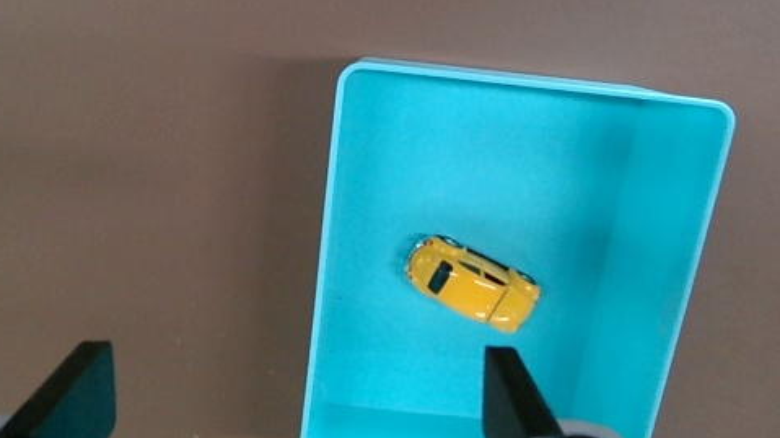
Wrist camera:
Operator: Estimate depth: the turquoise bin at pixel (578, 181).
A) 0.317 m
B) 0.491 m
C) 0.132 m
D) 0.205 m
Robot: B
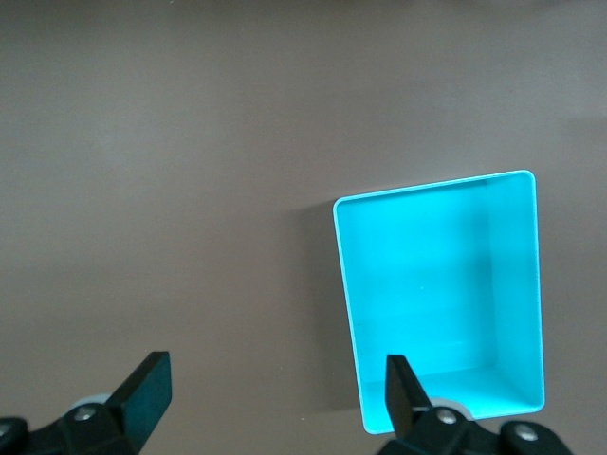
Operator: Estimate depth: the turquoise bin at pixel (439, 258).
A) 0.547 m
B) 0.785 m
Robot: A
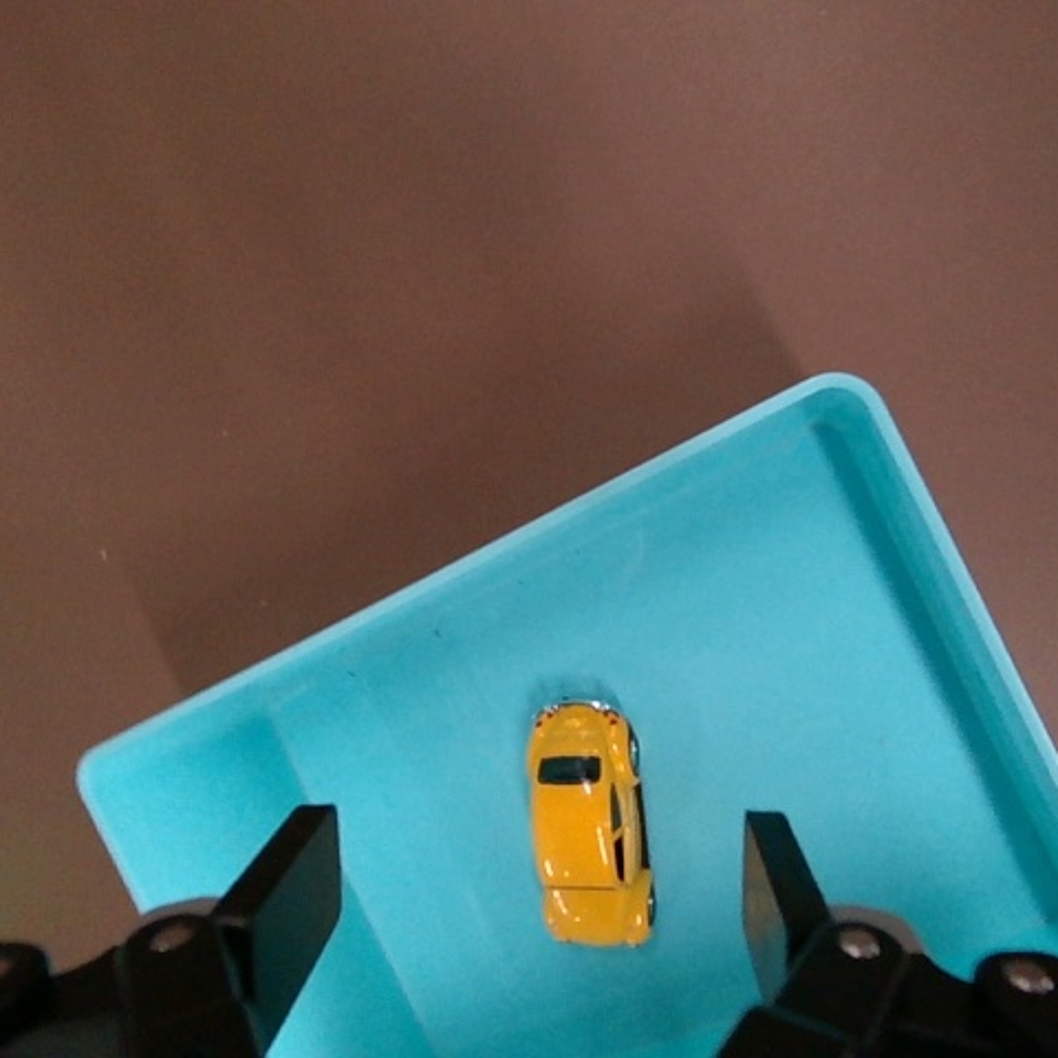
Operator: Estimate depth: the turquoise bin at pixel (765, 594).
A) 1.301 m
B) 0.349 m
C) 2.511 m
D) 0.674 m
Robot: B
